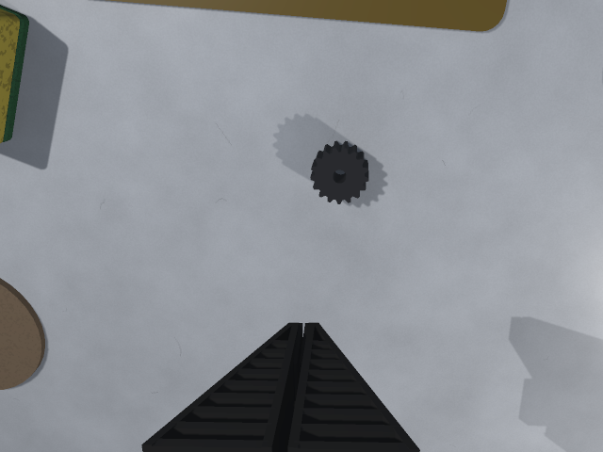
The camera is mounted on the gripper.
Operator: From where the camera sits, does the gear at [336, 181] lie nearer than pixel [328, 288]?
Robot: Yes.
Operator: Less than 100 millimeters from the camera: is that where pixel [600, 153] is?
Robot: No.
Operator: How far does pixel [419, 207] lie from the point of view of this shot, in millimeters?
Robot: 258
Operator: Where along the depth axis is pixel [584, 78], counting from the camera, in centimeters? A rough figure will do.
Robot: 23
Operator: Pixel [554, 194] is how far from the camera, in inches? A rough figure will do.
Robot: 10
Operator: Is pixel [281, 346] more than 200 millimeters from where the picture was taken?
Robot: No.
